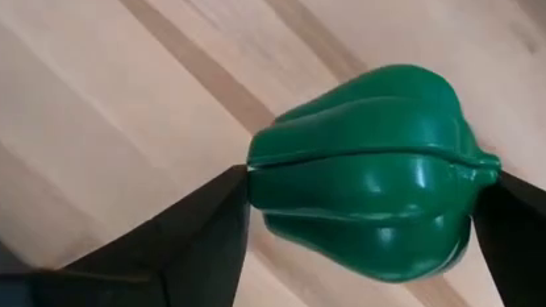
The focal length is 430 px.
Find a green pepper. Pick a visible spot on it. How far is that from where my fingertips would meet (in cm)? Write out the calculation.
Where the fingertips would meet: pixel (367, 184), depth ≈ 10.9 cm
Green pepper: pixel (371, 167), depth ≈ 8.6 cm
Ahead = object depth - fingertip depth = 8.6 - 10.9 = -2.3 cm
Right of the fingertips ≈ -0.1 cm
Down from the fingertips ≈ -0.7 cm
Distance = √(ahead² + right² + down²) = √((-2.3)² + (-0.1)² + (-0.7)²) = 2.4 cm
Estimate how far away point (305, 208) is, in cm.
9.5
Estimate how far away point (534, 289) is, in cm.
7.8
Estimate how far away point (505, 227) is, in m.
0.087
